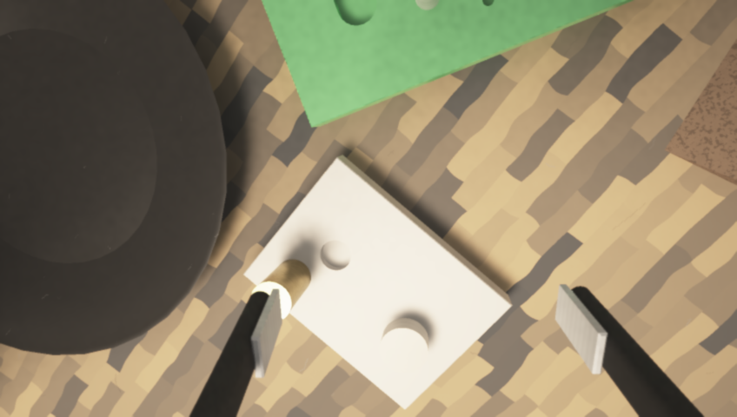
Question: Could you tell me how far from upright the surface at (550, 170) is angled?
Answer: About 90°.

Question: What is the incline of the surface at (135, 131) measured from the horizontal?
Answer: About 0°.

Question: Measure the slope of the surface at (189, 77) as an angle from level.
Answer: About 24°.

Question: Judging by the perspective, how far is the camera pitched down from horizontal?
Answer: About 76°.

